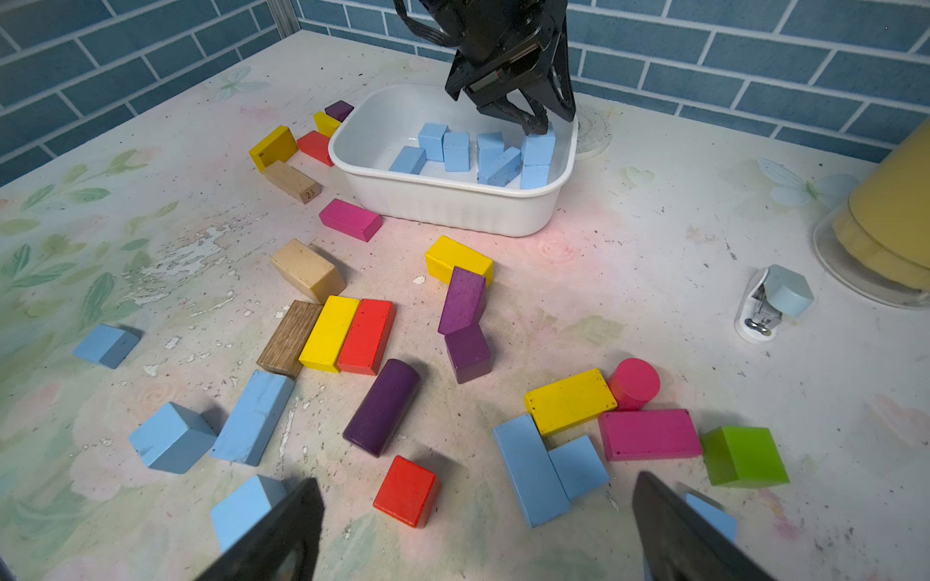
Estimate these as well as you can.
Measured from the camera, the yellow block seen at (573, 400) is 23.6cm away.
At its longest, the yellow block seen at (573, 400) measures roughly 6.0cm.
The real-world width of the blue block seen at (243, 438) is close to 3.2cm.
